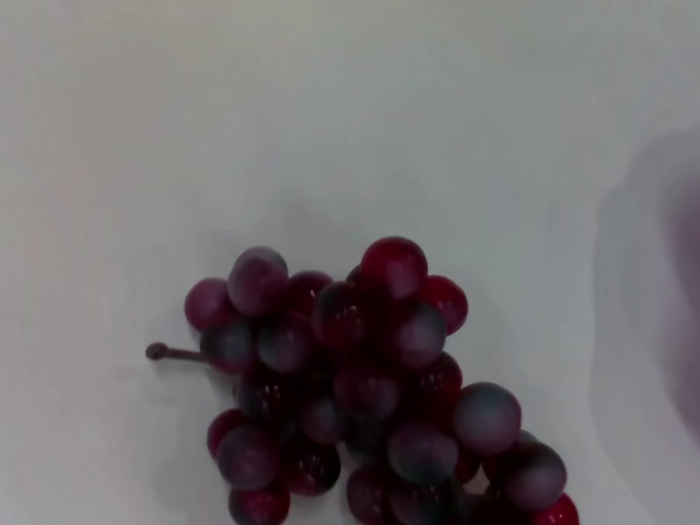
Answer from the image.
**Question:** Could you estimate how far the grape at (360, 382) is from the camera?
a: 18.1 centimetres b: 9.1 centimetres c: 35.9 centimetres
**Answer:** a

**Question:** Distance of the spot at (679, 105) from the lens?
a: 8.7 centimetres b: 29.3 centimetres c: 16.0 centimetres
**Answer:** b

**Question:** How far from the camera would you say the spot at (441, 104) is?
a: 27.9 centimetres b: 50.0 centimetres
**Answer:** a

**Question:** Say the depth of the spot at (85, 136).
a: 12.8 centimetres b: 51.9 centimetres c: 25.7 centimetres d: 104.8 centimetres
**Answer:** c

